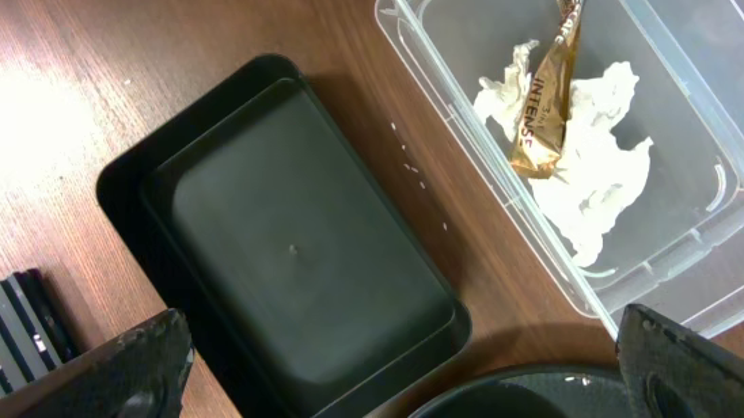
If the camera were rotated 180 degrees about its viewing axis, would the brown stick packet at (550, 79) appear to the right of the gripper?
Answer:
No
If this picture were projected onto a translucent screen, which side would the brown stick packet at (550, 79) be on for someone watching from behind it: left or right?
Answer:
Left
